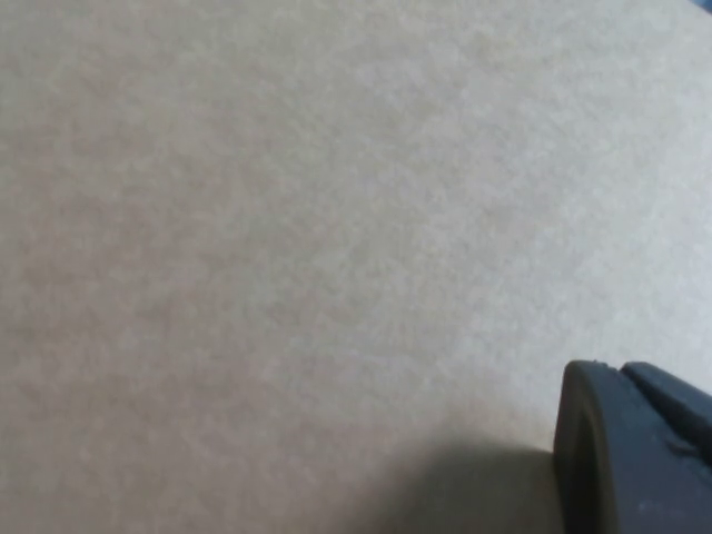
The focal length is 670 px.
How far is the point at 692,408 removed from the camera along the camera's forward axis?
97mm

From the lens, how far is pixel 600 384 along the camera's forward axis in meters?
0.107

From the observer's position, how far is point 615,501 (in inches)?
2.99

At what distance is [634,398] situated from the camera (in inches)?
4.05

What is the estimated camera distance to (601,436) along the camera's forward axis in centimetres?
9.1

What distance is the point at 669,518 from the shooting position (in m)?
0.073

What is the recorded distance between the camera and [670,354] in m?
0.151

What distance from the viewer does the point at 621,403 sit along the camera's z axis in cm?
10.0

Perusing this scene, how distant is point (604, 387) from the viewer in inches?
4.18
